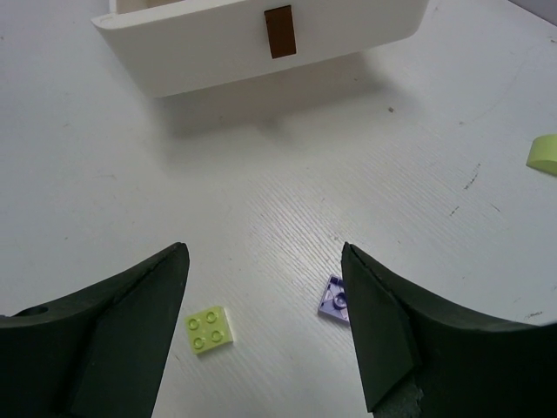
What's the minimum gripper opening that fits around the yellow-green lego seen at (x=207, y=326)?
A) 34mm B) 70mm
A

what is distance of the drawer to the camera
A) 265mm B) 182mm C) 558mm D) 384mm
A

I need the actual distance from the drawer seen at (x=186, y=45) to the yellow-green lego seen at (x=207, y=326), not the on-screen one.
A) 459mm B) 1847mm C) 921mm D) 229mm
D

